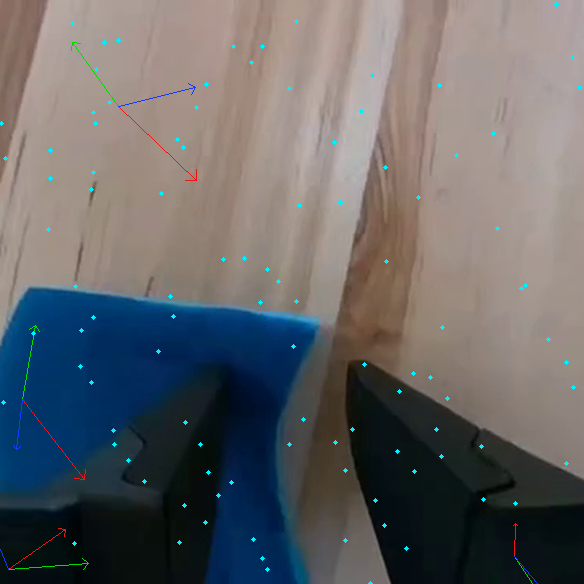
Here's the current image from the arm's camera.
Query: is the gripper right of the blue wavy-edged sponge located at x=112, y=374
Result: yep
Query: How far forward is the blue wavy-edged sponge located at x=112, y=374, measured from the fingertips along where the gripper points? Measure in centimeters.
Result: around 0.8 cm
